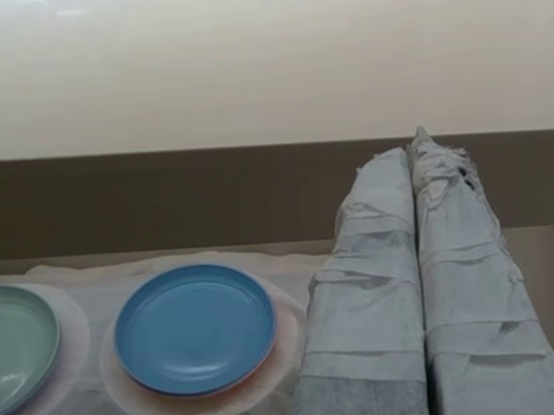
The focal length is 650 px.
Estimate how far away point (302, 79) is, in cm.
47.9
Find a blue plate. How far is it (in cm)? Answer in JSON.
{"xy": [196, 319], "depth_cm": 81.4}
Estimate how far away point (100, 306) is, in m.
0.836
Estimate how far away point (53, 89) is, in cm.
47.1
